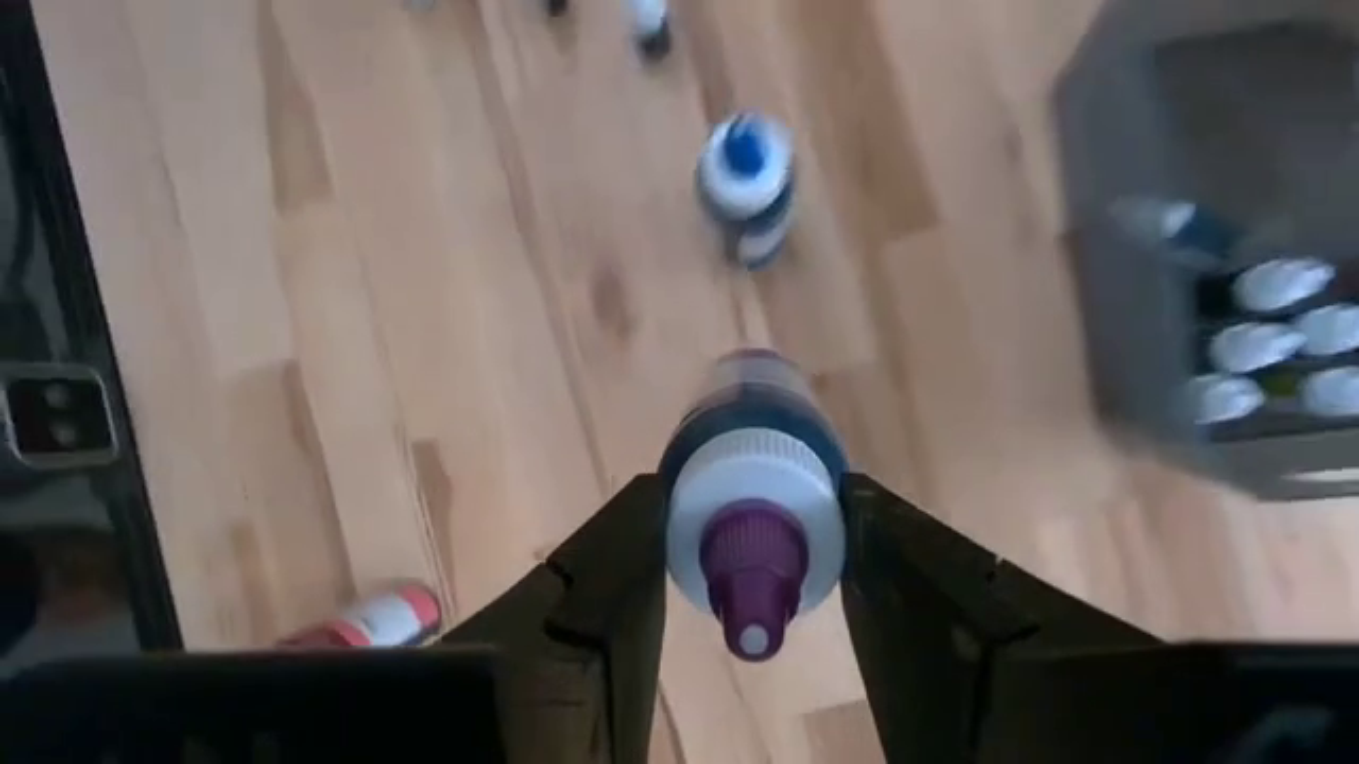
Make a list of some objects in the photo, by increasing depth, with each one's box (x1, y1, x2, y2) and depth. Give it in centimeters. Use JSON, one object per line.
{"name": "bottle with blue cap", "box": [696, 112, 794, 270], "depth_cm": 21.5}
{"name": "white capped bottle", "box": [1208, 323, 1306, 374], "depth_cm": 25.3}
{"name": "white capped bottle", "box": [1187, 374, 1266, 424], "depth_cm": 25.4}
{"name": "white capped bottle", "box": [1232, 257, 1336, 312], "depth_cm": 25.4}
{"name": "white capped bottle", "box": [1111, 195, 1242, 270], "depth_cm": 27.5}
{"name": "gray bin", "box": [1055, 0, 1359, 499], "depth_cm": 29.2}
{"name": "red bottle", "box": [278, 581, 442, 649], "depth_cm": 29.6}
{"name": "black electronic device", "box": [0, 0, 180, 677], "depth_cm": 30.5}

